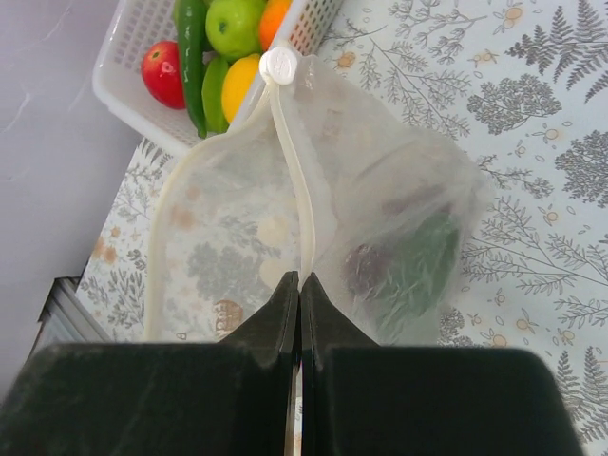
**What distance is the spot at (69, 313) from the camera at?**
Roughly 63.9 centimeters

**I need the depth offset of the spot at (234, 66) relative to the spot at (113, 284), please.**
Roughly -17.0 centimeters

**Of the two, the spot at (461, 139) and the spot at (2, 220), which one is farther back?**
The spot at (2, 220)

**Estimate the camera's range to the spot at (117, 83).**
Roughly 47.5 centimeters

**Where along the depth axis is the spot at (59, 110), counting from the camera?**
Roughly 51.4 centimeters

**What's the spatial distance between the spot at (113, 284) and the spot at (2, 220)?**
Roughly 17.5 centimeters

